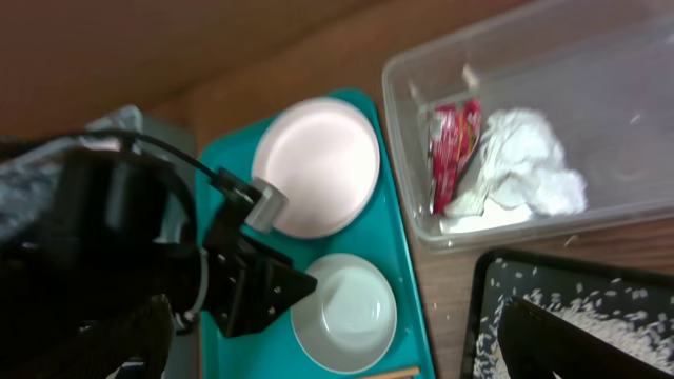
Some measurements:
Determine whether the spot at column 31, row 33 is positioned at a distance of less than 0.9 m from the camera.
Yes.
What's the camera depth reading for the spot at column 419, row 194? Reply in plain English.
Looks like 0.322 m.
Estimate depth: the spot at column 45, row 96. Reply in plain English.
Somewhere near 0.598 m.
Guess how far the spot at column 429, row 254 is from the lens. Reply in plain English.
Somewhere near 0.383 m.
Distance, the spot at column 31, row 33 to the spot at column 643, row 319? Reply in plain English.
That's roughly 0.782 m.
